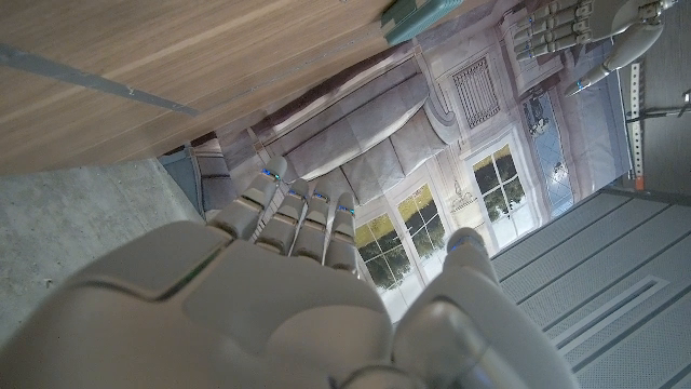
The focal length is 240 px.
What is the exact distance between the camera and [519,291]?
1651mm

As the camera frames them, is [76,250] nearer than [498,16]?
Yes

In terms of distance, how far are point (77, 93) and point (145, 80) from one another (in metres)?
0.06

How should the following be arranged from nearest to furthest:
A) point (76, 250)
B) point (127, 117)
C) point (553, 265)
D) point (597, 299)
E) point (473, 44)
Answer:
point (127, 117), point (76, 250), point (473, 44), point (597, 299), point (553, 265)

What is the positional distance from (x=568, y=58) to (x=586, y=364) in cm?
132.8

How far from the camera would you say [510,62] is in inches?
35.11

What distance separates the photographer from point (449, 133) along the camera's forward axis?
34.32 inches

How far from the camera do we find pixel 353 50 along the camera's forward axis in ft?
1.89

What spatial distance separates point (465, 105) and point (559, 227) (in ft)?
6.11

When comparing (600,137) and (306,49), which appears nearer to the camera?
(306,49)

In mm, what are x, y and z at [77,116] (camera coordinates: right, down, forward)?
(-286, -84, 253)

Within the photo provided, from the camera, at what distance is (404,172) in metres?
0.85

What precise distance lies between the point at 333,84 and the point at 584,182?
117.8 cm

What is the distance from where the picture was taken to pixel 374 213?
2.787 feet

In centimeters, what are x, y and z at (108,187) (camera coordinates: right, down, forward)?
(-46.7, -2.7, 46.7)

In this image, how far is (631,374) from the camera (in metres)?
1.11

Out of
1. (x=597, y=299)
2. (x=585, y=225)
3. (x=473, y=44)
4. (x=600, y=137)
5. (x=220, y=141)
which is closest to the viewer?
(x=220, y=141)

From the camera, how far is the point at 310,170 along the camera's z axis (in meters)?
0.79

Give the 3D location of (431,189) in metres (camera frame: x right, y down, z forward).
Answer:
(0.313, -0.045, 0.902)

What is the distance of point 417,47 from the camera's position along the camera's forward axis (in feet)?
2.63

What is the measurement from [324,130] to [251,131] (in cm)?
22.2

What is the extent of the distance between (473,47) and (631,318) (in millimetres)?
1587

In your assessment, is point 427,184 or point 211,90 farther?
point 427,184
